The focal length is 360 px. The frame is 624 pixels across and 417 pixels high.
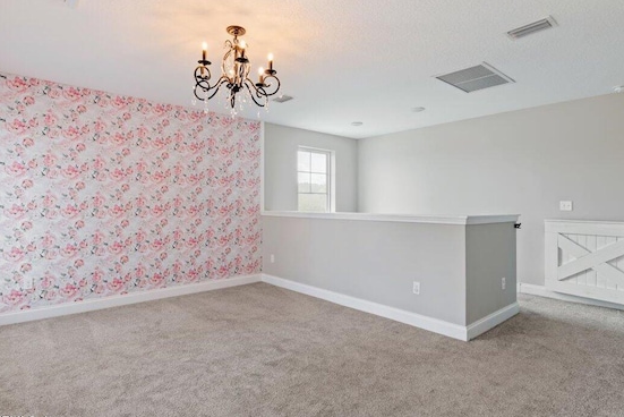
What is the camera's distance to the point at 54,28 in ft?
8.36

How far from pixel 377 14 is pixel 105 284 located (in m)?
3.97

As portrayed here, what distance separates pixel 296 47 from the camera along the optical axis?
2.90 m

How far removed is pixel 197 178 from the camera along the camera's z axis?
4811 mm

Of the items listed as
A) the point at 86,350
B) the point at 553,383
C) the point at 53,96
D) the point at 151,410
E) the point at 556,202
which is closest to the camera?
the point at 151,410

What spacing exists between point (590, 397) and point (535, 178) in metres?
3.22

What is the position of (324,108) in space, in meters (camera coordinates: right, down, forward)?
(0.16, -1.35, 4.75)

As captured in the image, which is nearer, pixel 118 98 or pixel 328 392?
pixel 328 392

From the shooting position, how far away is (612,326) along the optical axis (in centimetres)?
356

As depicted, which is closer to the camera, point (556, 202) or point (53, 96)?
point (53, 96)

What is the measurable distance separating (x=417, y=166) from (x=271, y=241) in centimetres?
278

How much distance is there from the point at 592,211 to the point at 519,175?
3.01 ft

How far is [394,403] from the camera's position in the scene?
216 centimetres

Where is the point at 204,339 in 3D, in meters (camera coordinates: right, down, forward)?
(-0.96, 1.16, 3.14)

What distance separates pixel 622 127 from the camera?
4.17m

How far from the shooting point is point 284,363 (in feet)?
8.78

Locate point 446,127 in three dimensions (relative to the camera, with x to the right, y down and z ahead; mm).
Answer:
(2120, -1284, 5676)

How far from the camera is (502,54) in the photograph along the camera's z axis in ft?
10.2

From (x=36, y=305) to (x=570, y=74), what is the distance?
5884 millimetres

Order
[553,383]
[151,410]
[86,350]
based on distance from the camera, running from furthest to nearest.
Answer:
[86,350]
[553,383]
[151,410]

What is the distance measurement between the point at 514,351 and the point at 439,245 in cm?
100

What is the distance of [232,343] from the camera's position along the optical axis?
9.98 ft
